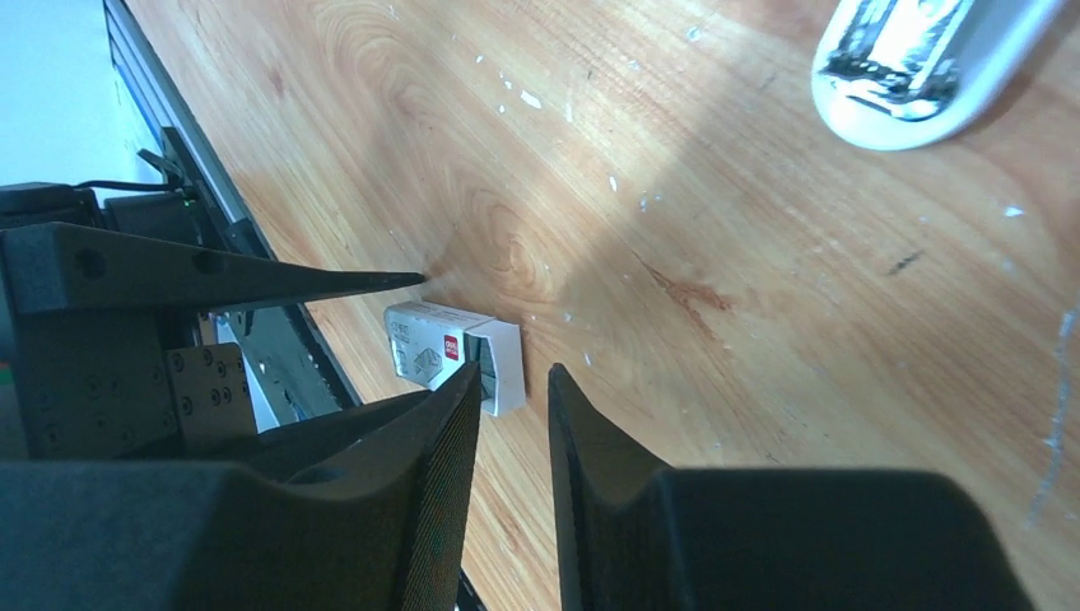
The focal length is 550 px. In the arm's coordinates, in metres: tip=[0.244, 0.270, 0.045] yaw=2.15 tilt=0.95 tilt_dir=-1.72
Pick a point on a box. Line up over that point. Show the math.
Box: at (443, 337)
Going straight down, the gripper lands at: (585, 346)
Offset right in the image ≈ -0.053 m
Offset up in the image ≈ -0.008 m
Image right, in the arm's axes = (cos(yaw), sin(yaw)) = (cos(2.15), sin(2.15)) = (-0.547, 0.837)
Image up, in the arm's axes = (-sin(yaw), cos(yaw)) = (-0.837, -0.547)
Move = offset right · image right + offset up · image up = -0.053 · (-0.547, 0.837) + (-0.008) · (-0.837, -0.547) = (0.036, -0.040) m
Goal = tip + move = (0.244, 0.270) + (0.036, -0.040) = (0.280, 0.230) m
Distance to move = √(0.036² + (-0.040)²) = 0.054 m
Already lined up (within 0.02 m)? 0.054 ≥ 0.02, so no
